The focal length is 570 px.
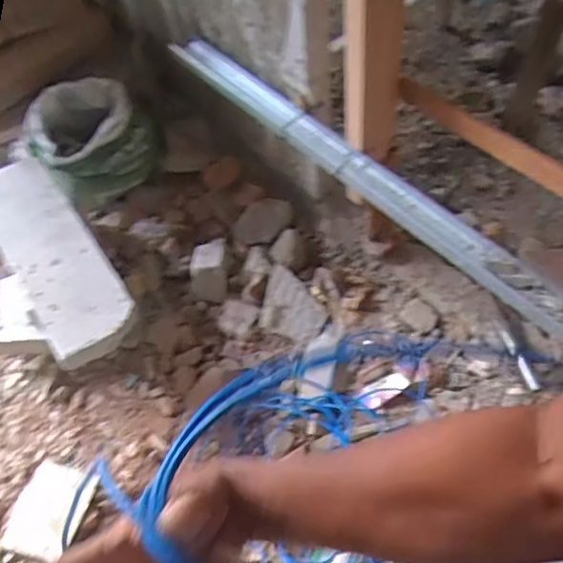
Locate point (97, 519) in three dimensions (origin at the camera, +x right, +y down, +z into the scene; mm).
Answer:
(-407, 528, 1266)

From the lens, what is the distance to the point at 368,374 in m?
1.400

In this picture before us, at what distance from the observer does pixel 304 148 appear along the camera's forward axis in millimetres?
1267

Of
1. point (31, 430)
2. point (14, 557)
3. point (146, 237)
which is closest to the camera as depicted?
point (14, 557)

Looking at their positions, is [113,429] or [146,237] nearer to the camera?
[113,429]

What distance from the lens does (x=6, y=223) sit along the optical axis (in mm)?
1311

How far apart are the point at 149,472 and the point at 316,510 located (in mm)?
1048

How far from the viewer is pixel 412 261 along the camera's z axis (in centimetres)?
147.2

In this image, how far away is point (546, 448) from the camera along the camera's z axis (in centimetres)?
33.6

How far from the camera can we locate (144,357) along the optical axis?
1.449 m

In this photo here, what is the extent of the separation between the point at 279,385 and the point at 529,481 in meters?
1.071

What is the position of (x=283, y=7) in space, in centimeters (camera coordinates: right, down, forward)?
(0.5, -52.9, 110.1)

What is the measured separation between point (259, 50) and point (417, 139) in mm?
625

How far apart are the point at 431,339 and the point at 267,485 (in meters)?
1.085

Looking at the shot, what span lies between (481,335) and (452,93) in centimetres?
86.3

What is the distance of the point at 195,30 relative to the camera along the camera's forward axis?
137.7cm

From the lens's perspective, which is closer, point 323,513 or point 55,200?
point 323,513

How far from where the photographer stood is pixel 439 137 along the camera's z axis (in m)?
1.644

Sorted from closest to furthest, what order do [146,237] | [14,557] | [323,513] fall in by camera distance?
[323,513], [14,557], [146,237]

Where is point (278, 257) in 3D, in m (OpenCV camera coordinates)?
(-0.009, -0.066, 1.556)

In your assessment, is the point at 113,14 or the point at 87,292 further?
the point at 113,14

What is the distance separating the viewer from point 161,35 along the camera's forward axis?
1.494 m

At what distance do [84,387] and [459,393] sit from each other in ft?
2.980
